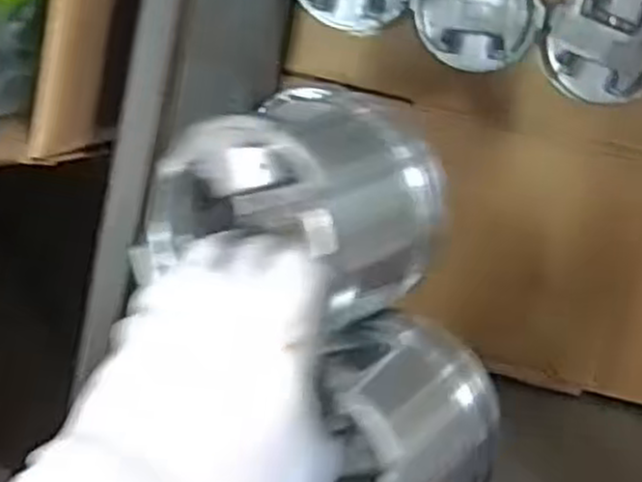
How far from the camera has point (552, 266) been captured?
73.9 cm

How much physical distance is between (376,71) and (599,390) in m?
0.374

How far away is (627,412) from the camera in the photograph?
2.404 ft

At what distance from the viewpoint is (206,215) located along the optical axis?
14.01 inches

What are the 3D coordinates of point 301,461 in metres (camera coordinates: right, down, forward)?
(-0.005, 0.076, 0.282)

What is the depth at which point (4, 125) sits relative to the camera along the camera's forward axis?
0.452m

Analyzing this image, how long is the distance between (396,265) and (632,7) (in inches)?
15.50

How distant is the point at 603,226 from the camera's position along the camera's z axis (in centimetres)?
71.5

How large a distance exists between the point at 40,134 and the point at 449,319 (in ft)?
1.491

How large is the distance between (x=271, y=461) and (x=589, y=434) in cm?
50.4

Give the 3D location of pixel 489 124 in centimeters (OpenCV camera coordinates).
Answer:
(16.3, -11.2, 71.6)

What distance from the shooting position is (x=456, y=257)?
76.1cm

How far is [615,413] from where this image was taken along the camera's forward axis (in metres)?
0.729

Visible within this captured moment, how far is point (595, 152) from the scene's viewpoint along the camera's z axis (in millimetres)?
700

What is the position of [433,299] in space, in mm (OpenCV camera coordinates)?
(115, 58, 769)

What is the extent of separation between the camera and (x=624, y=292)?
71.8 cm
